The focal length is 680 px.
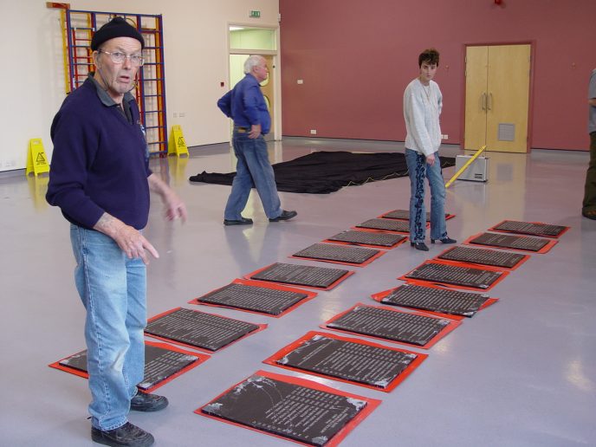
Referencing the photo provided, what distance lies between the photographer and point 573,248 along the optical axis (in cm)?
554

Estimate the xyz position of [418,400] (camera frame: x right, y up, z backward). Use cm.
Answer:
(53, -77, -298)

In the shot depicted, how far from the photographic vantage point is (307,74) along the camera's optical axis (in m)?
14.9

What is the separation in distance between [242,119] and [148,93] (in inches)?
257

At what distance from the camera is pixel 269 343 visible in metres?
3.67

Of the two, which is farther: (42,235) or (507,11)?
(507,11)

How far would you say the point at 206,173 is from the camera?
9.83 metres

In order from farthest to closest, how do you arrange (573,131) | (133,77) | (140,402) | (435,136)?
(573,131) > (435,136) > (140,402) > (133,77)

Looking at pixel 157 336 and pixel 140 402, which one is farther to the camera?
pixel 157 336

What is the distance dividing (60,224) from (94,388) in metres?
4.53

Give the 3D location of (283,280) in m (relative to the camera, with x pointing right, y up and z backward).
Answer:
(-0.10, -0.40, -4.77)

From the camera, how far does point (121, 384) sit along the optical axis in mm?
2490

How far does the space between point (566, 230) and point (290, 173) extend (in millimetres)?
4539

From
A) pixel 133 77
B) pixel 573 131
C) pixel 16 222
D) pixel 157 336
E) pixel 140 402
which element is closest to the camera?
pixel 133 77

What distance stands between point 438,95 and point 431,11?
8.31m

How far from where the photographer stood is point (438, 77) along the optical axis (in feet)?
43.5

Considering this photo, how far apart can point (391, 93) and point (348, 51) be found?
131 cm

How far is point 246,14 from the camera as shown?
1402cm

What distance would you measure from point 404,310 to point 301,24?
1160 cm

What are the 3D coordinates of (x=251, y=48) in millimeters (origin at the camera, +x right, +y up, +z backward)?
(-1008, 3798, -14898)

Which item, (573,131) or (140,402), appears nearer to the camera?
(140,402)

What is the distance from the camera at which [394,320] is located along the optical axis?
3.96m

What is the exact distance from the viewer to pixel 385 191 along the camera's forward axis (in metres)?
8.42
